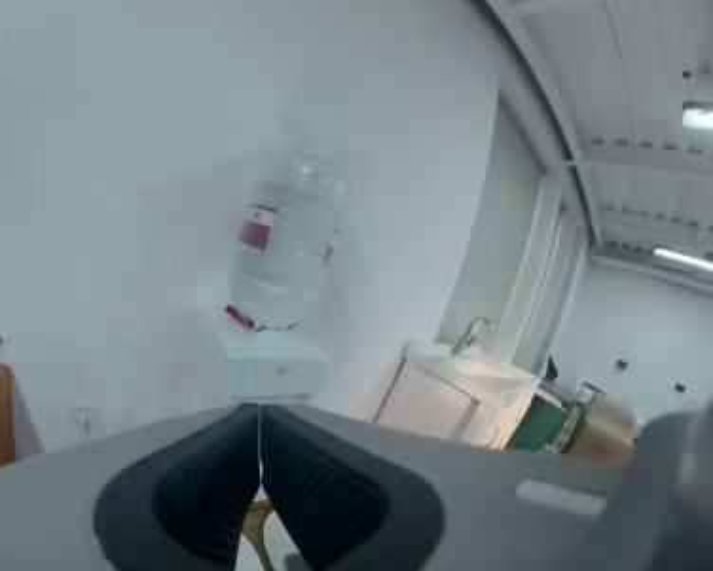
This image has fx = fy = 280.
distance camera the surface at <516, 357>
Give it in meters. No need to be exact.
It's roughly 3.56 meters from the lens.

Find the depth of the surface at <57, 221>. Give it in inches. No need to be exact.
It's about 17 inches away.

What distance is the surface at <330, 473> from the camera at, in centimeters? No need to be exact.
I'd say 8 centimeters.

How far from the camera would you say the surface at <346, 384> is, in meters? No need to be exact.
About 1.29 meters from the camera.

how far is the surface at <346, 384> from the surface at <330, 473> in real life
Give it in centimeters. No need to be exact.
The distance is about 127 centimeters.

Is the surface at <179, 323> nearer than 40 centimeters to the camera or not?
No

